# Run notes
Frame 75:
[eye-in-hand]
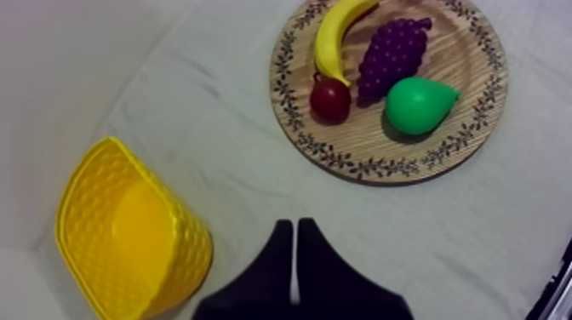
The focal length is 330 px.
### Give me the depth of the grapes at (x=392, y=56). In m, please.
Approx. 0.357 meters

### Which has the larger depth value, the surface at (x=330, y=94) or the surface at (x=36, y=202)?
The surface at (x=36, y=202)

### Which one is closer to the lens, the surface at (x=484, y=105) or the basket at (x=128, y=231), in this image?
The surface at (x=484, y=105)

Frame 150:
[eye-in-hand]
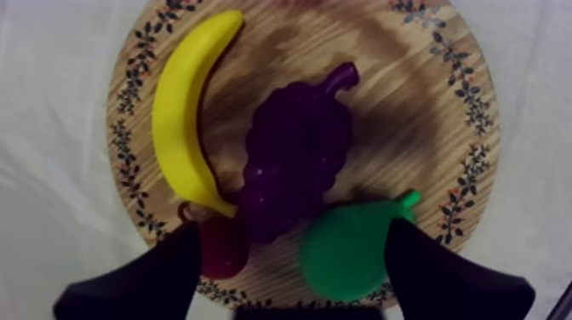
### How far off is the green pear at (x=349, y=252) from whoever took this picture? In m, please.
Approx. 0.201 meters

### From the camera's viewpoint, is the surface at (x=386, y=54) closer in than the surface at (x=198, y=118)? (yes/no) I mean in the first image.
Yes

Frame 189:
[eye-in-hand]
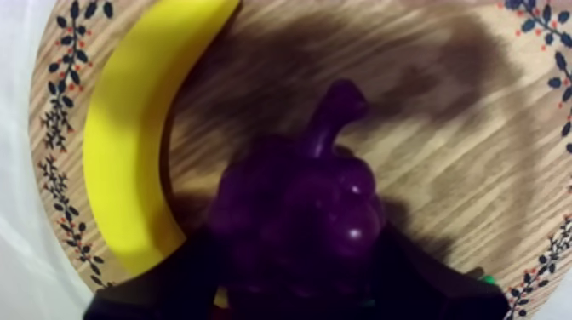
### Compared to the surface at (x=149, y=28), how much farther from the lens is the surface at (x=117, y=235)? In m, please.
Approx. 0.030 meters

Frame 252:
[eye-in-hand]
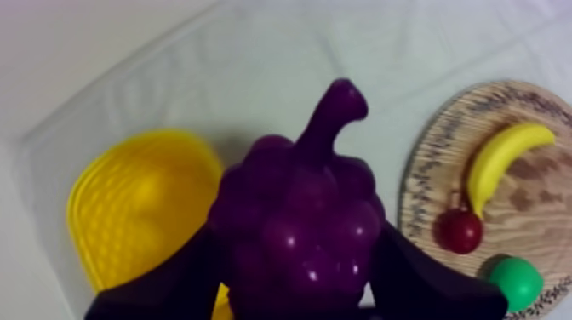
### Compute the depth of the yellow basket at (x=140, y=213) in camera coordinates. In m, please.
Approx. 0.402 meters

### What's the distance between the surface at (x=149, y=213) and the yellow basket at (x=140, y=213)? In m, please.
Approx. 0.013 meters

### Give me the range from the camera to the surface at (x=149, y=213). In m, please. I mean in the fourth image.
Approx. 0.401 meters

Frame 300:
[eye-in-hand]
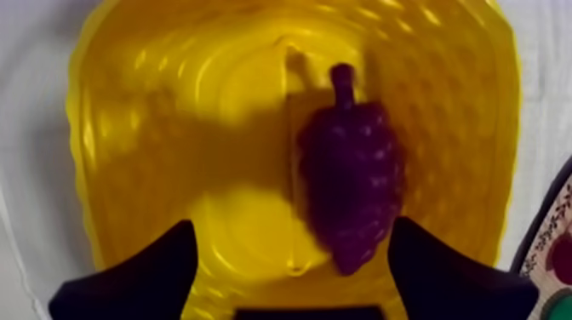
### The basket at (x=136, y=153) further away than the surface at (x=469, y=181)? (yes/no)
Yes

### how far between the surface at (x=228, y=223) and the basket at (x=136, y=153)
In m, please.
Approx. 0.097 meters

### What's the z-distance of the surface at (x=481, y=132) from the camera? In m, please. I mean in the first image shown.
Approx. 0.337 meters

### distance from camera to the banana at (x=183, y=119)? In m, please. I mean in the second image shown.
Approx. 0.228 meters

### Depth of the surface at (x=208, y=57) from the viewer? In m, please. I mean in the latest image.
Approx. 0.212 meters

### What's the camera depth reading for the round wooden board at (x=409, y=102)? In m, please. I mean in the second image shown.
Approx. 0.226 meters

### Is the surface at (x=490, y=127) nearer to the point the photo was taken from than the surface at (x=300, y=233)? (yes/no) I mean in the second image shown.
Yes

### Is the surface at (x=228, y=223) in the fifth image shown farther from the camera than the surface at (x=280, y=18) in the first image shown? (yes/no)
No

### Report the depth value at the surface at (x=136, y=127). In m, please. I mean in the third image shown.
Approx. 0.112 meters

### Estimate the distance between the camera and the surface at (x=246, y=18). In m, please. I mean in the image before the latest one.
Approx. 0.397 meters

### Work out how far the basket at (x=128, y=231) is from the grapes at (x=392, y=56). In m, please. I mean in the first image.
Approx. 0.463 meters

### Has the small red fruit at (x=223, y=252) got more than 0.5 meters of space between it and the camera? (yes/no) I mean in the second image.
No

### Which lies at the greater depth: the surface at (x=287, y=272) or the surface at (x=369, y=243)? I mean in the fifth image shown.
The surface at (x=287, y=272)

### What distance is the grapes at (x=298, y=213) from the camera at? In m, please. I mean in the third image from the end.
Approx. 0.102 meters

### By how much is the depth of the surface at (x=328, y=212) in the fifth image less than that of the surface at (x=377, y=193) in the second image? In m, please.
0.037 meters

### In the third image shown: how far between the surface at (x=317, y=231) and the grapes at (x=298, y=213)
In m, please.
Approx. 0.008 meters

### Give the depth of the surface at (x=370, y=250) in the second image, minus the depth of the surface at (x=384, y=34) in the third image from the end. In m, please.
0.079 meters

